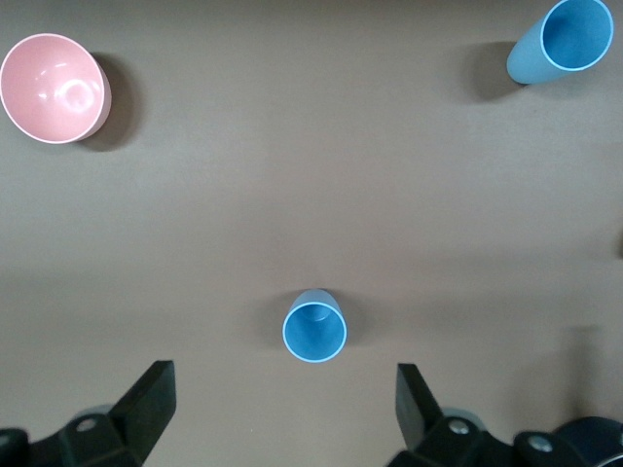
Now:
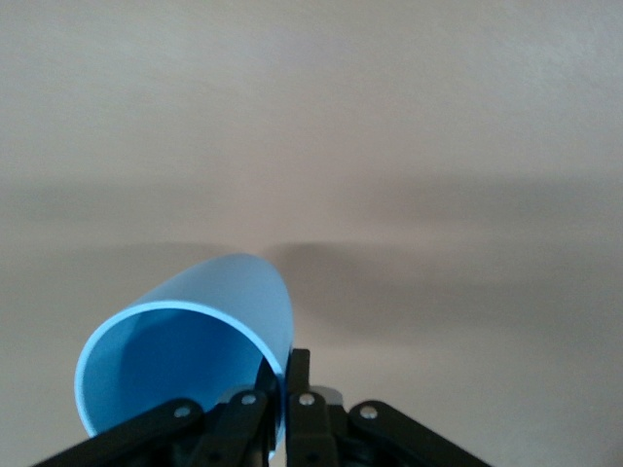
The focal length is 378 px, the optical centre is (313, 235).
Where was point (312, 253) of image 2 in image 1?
[329, 279]
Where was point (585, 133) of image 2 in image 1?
[454, 216]
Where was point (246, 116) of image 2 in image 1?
[296, 213]
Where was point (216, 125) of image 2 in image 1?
[281, 218]
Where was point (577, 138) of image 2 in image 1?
[451, 218]
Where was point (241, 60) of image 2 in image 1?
[294, 189]
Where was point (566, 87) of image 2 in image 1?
[442, 196]
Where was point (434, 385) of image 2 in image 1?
[399, 352]
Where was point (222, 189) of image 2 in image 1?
[283, 248]
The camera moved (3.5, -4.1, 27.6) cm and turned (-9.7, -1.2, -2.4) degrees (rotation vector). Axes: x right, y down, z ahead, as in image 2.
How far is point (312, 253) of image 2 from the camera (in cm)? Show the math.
In image 1: (329, 279)
Lens distortion: small
With the camera's turn undone = (329, 279) rotated by (9.7, 1.2, 2.4) degrees = (336, 216)
Parallax in y = 216 - 253 = -37 px
Pixels from centre = 216 - 235 = -19 px
Depth = (focal length × move down - pixels from centre × move ahead) / parallax = (378 × (-4.1) - (-19) × 27.6) / (-37) = (-1549.8 - (-524.4)) / (-37) = -1025.4 / (-37) = 27.7 cm
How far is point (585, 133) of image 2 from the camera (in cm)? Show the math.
In image 1: (454, 216)
Lens distortion: small
With the camera's turn undone = (454, 216) rotated by (9.7, 1.2, 2.4) degrees = (468, 157)
Parallax in x = 468 - 585 = -117 px
Pixels from centre = 468 - 313 = 155 px
Depth = (focal length × move right - pixels from centre × move ahead) / parallax = (378 × 3.5 - 155 × 27.6) / (-117) = (1323 - 4278) / (-117) = -2955 / (-117) = 25.3 cm
